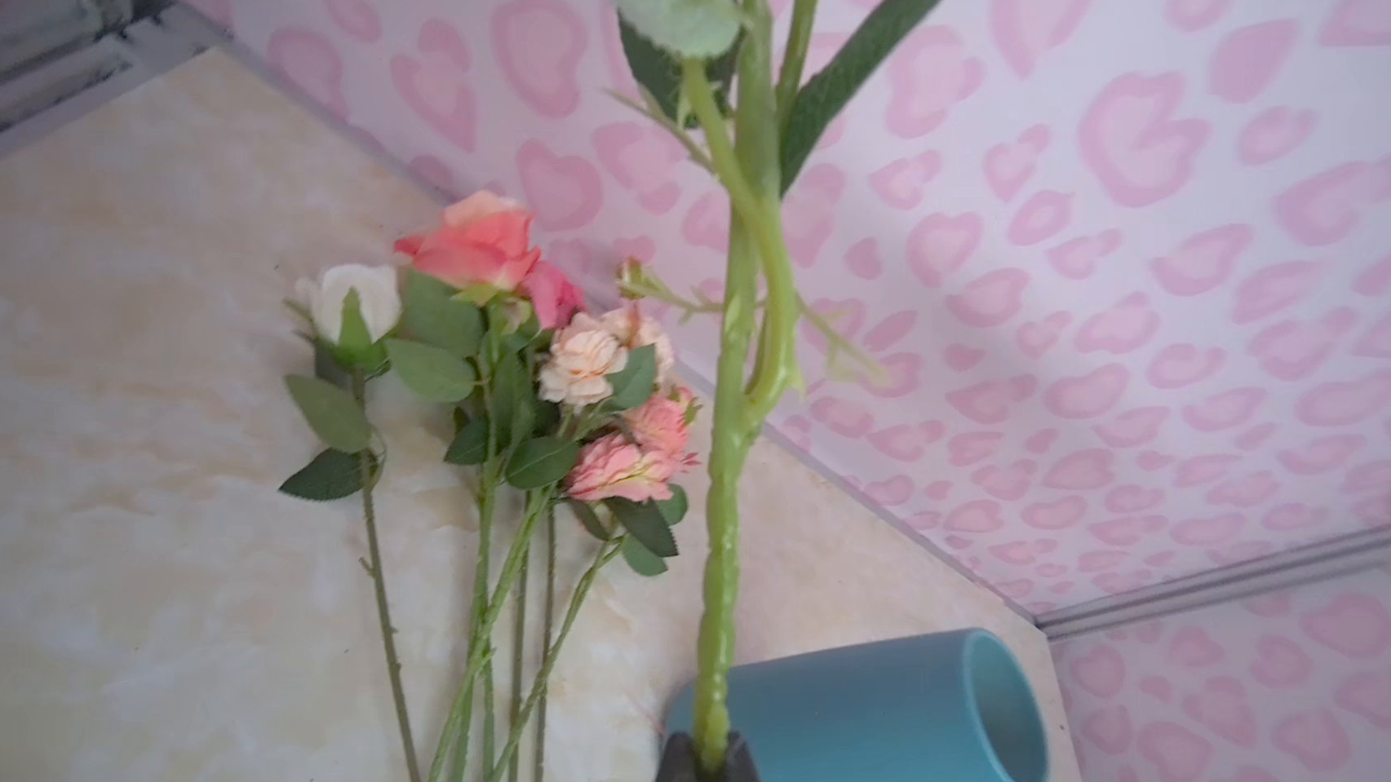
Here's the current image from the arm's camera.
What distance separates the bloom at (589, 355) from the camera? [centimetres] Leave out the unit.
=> 37.6
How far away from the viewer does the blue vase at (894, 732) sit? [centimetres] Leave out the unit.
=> 25.0
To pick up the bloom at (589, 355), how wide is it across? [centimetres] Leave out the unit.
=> 4.1
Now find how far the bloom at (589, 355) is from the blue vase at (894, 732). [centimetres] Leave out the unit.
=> 27.6
